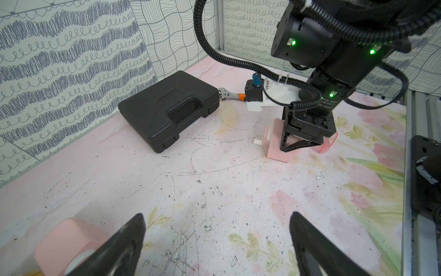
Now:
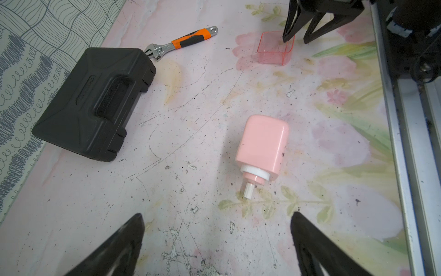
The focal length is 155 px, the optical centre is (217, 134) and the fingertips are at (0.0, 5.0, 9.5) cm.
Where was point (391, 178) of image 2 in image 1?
out of view
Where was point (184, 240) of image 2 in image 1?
[189, 249]
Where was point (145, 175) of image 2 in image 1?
[179, 178]
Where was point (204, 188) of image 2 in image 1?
[223, 215]
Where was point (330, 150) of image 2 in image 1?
[342, 242]
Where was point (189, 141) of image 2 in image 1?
[223, 171]
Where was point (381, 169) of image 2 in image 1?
out of view
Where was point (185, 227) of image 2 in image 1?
[194, 238]
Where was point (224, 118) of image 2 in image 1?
[259, 168]
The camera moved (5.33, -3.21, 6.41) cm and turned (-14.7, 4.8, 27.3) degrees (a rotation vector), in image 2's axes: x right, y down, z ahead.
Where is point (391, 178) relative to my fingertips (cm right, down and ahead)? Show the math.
Same point in image 1: out of view, so can't triangulate
Depth by eye ≈ 20.4 cm
Right of the camera ≈ 22.9 cm
Down from the camera ≈ 5.5 cm
Offset = (right, down, depth) - fingertips = (22.9, 5.5, 20.4) - (0.0, 5.0, 9.5) = (22.9, 0.5, 10.9) cm
Is that point where the fingertips would close? no
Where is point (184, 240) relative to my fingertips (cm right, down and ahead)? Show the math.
Same point in image 1: (189, 249)
Lens distortion: small
Without the rotation = (189, 249) rotated by (14.7, -4.8, -27.3) degrees = (221, 200)
Parallax in y = 200 - 240 = -40 px
Pixels from centre = 200 - 134 = 66 px
Depth = (focal length * move down - pixels from centre * move ahead) / parallax = (155 * (-3.21) - 66 * 6.41) / (-40) = (-497.55 - 423.06) / (-40) = -920.61 / (-40) = 23.0 cm
Right of the camera ≈ -4.9 cm
Down from the camera ≈ 14.8 cm
Offset = (right, down, depth) - fingertips = (-4.9, 14.8, 23.0) - (0.0, 5.0, 9.5) = (-4.9, 9.8, 13.5) cm
Is that point where the fingertips would close? no
